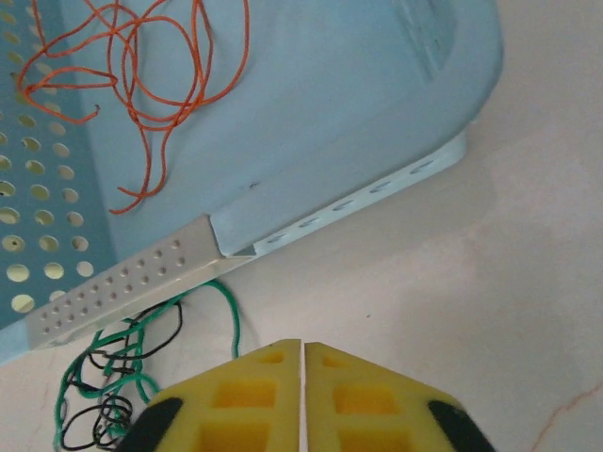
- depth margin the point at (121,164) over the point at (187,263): 13.4 centimeters
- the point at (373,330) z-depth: 14.5 centimeters
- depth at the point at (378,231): 14.7 centimeters
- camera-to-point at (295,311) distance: 16.2 centimeters
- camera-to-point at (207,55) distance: 19.1 centimeters
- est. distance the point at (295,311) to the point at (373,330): 3.5 centimeters
